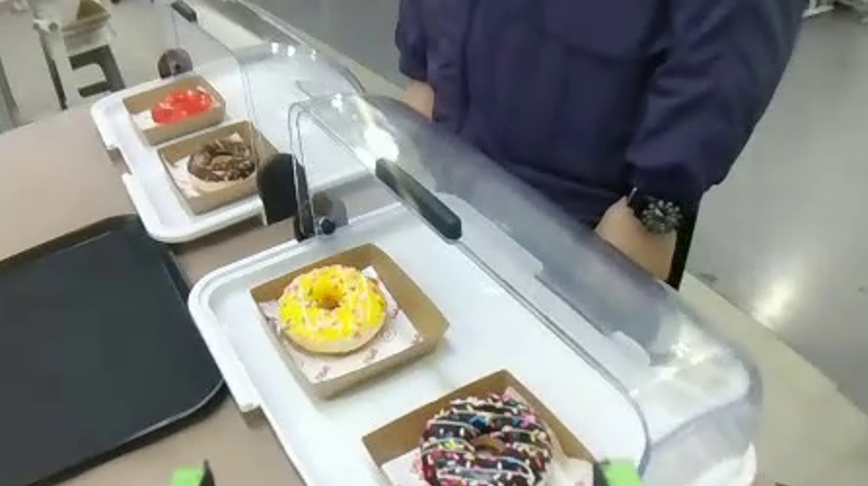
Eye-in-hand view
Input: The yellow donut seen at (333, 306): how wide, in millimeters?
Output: ~90mm
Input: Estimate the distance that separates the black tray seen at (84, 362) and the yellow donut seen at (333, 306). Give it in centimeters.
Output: ~24cm
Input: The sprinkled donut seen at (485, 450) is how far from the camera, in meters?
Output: ~0.46m
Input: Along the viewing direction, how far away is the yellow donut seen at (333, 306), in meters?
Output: ~0.60m
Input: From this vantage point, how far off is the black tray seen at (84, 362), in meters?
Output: ~0.63m
